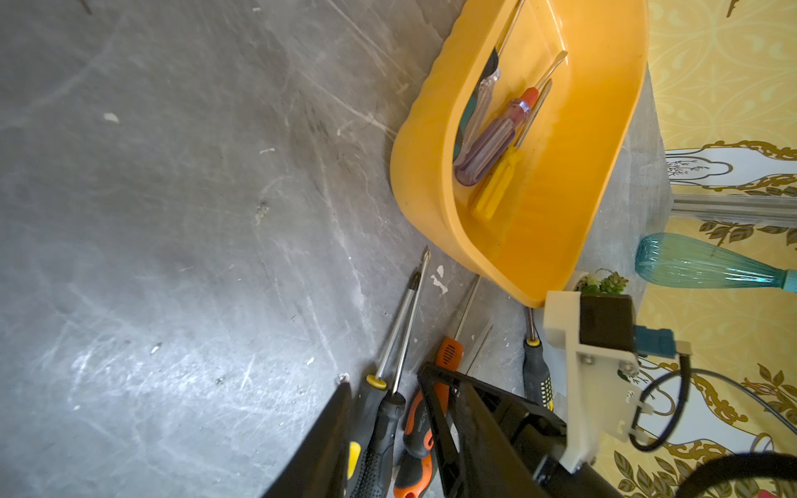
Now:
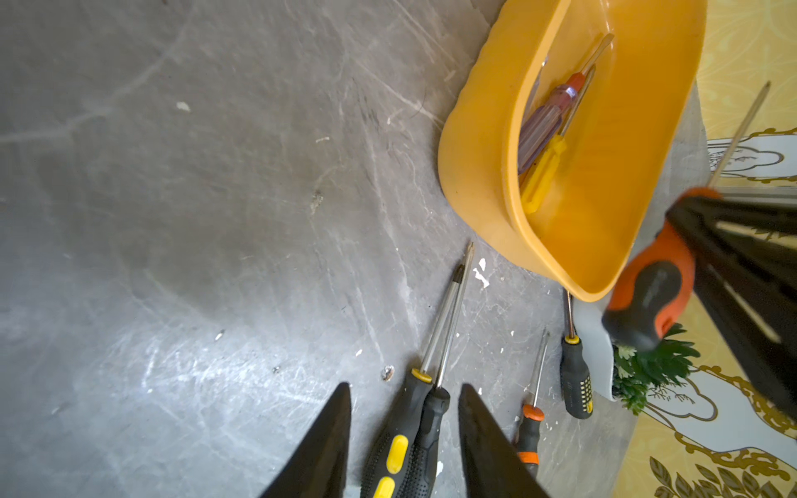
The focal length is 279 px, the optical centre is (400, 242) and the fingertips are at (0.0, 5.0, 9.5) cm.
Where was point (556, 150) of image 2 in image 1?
[510, 161]
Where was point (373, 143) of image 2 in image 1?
[322, 154]
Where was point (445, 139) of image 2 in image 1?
[396, 150]
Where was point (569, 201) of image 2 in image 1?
[524, 209]
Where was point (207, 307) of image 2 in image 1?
[141, 320]
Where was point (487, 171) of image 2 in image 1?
[428, 185]
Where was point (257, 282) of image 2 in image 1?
[197, 294]
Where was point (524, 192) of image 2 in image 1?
[478, 201]
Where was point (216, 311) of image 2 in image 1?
[151, 324]
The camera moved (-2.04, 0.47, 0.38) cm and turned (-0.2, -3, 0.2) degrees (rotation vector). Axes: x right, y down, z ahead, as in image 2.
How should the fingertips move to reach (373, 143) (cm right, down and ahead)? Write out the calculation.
Match in image 1: (322, 154)
Lens distortion: small
Corrected for the turn = (322, 154) rotated by (0.2, 3, -0.2) degrees = (337, 154)
Parallax in x = 337 - 373 = -36 px
Pixels from centre = 337 - 400 = -63 px
Depth = (focal length * move right - pixels from centre * move ahead) / parallax = (279 * (-2.04) - (-63) * 0.38) / (-36) = (-569.16 - (-23.94)) / (-36) = -545.22 / (-36) = 15.1 cm
Right of the camera ~ -1.5 cm
Down from the camera ~ -5.0 cm
From the fingertips = (right, down, depth) - fingertips = (-1.5, -5.0, 15.1) - (0.0, 5.0, 9.5) = (-1.5, -10.0, 5.6) cm
Would the fingertips close on that exact spot? no
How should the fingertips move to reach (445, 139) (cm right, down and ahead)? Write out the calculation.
Match in image 1: (396, 150)
Lens distortion: small
Corrected for the turn = (396, 150) rotated by (0.2, 3, -0.2) degrees = (410, 149)
Parallax in x = 410 - 445 = -35 px
Pixels from centre = 410 - 400 = 10 px
Depth = (focal length * move right - pixels from centre * move ahead) / parallax = (279 * (-2.04) - 10 * 0.38) / (-35) = (-569.16 - 3.8) / (-35) = -572.96 / (-35) = 16.4 cm
Right of the camera ~ 2.7 cm
Down from the camera ~ -5.7 cm
From the fingertips = (right, down, depth) - fingertips = (2.7, -5.7, 16.4) - (0.0, 5.0, 9.5) = (2.7, -10.7, 6.9) cm
Would the fingertips close on that exact spot? no
